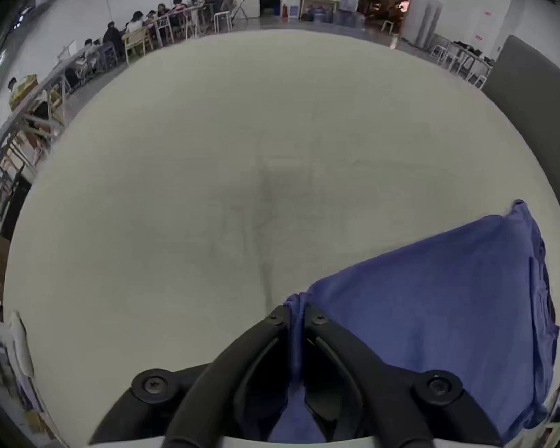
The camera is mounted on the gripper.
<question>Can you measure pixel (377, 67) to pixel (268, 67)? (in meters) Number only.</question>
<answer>0.327</answer>
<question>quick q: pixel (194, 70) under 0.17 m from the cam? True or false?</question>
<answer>False</answer>
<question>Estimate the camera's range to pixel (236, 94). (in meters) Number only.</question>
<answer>0.394</answer>
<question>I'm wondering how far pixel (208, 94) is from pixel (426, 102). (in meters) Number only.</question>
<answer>0.598</answer>
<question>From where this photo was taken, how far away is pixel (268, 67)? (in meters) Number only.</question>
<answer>0.403</answer>
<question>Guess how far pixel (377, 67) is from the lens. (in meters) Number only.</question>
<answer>0.407</answer>
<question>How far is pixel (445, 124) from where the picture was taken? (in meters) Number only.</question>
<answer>0.369</answer>
